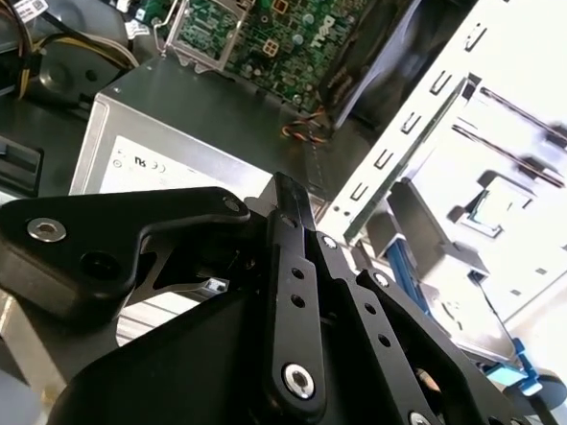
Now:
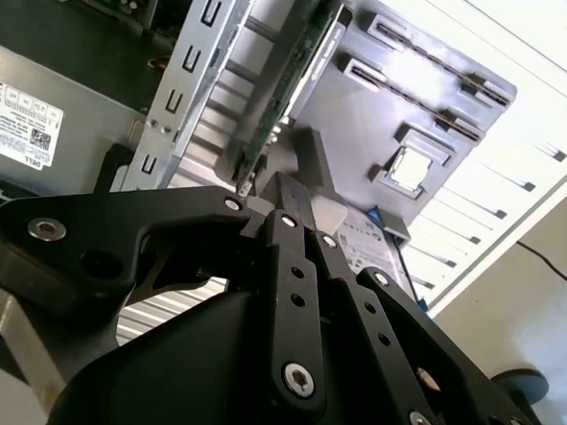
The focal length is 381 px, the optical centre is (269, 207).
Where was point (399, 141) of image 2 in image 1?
[484, 186]
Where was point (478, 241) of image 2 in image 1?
[544, 272]
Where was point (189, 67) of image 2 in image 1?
[380, 166]
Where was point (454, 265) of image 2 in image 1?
[519, 294]
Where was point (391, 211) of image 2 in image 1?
[472, 249]
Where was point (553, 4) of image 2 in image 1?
out of view
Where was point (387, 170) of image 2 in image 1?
[469, 212]
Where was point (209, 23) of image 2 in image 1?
[406, 132]
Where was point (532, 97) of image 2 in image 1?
out of view
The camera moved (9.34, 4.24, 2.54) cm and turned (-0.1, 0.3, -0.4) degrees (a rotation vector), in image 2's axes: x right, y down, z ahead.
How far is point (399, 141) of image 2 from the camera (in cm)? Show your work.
In image 1: (484, 186)
Lens distortion: small
With the camera's turn undone = (484, 186) rotated by (0.1, -0.3, 0.4) degrees = (482, 187)
Disparity in x = 482 - 399 = 83 px
Pixels from centre = 482 - 269 = 213 px
Depth = (focal length · move right - pixels from centre · move ahead) / disparity = (381 · 9.34 - 213 · 2.54) / 83 = (3558.54 - 541.02) / 83 = 3017.52 / 83 = 36.4 cm
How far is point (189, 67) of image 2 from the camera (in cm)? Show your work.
In image 1: (380, 166)
Lens distortion: small
With the camera's turn undone = (380, 166) rotated by (0.1, -0.3, 0.4) degrees = (378, 166)
Disparity in x = 378 - 189 = 189 px
Pixels from centre = 378 - 269 = 109 px
Depth = (focal length · move right - pixels from centre · move ahead) / disparity = (381 · 9.34 - 109 · 2.54) / 189 = (3558.54 - 276.86) / 189 = 3281.68 / 189 = 17.4 cm
